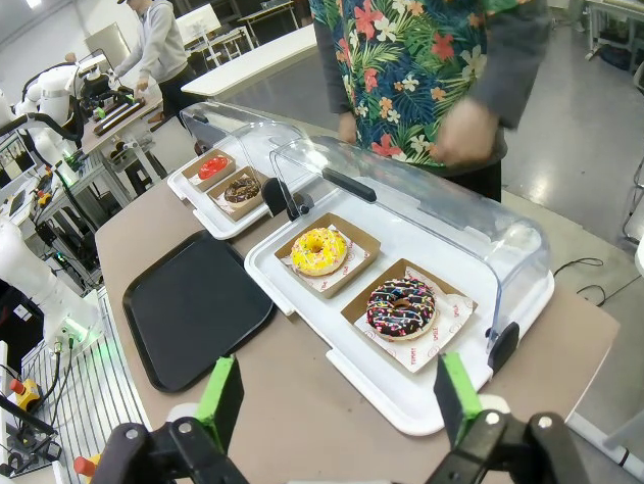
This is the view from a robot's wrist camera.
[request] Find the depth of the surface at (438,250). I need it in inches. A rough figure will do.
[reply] 22 in
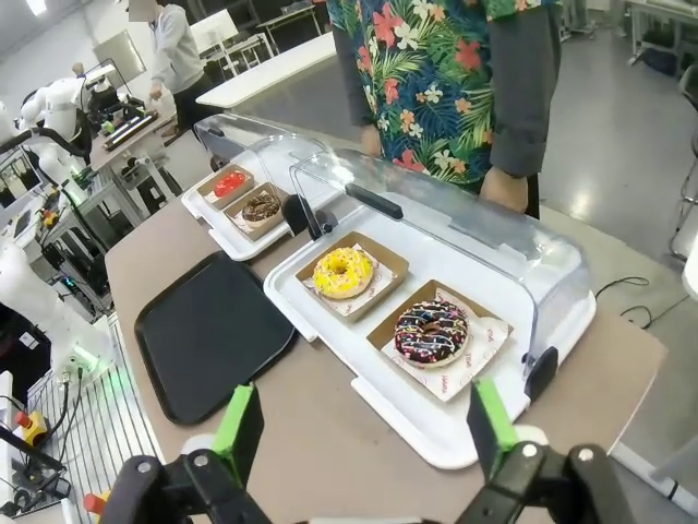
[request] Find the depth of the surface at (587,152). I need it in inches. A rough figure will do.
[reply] 79 in
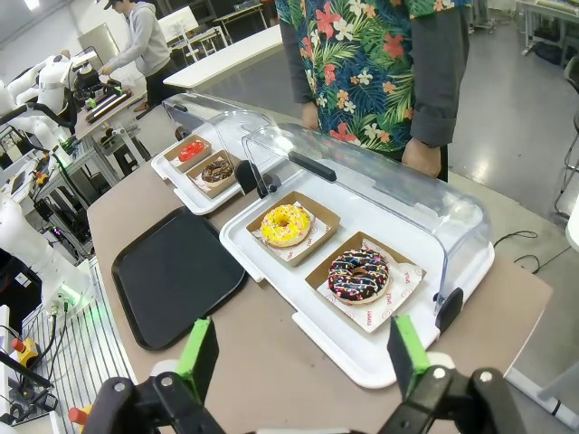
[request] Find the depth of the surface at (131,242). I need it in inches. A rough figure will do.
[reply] 31 in
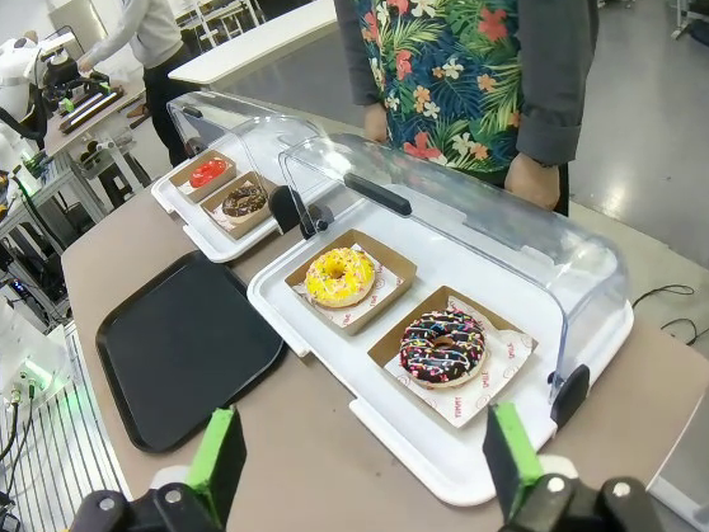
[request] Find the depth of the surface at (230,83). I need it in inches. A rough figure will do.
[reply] 60 in
